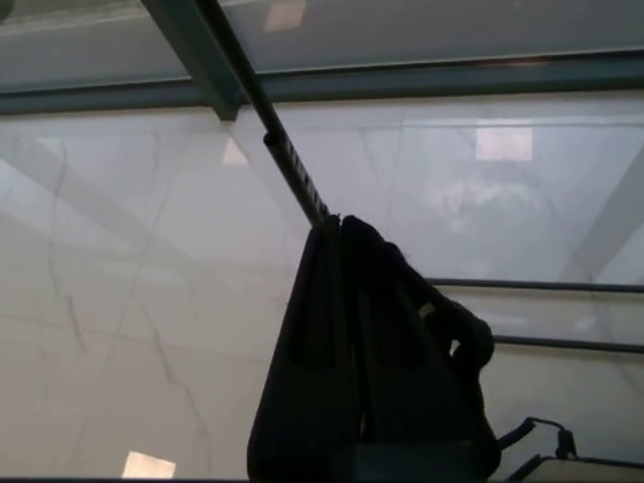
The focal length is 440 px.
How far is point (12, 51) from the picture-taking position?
163.4 centimetres

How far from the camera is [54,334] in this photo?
1368 mm

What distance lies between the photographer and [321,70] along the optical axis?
1.49 metres

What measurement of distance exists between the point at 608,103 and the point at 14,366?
6.484ft

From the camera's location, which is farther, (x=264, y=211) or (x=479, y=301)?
(x=264, y=211)

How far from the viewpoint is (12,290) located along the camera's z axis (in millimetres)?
1484

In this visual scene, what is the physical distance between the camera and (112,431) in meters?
1.20

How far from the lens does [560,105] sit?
129.8 cm

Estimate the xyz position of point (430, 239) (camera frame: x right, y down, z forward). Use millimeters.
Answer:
(298, -5, 1228)

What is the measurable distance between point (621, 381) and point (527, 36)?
36.74 inches

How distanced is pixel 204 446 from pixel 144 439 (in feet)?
0.60

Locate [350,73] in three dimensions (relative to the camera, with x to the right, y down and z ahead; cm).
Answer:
(9.4, -56.2, 146.3)

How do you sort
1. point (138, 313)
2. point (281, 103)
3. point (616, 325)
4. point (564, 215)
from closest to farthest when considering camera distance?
1. point (616, 325)
2. point (564, 215)
3. point (138, 313)
4. point (281, 103)

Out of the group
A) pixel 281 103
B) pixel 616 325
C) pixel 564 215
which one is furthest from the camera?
pixel 281 103

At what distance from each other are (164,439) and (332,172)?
2.999ft

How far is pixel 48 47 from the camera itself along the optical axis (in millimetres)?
1587

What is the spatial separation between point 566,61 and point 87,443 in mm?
1759

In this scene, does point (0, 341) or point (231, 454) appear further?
point (0, 341)

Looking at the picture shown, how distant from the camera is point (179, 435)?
115.3 centimetres

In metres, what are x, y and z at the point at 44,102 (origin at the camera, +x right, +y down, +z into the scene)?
(-1.183, -0.593, 1.795)

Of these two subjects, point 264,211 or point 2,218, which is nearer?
point 264,211

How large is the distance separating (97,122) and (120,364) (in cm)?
101.5

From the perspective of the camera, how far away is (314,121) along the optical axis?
1.48 metres
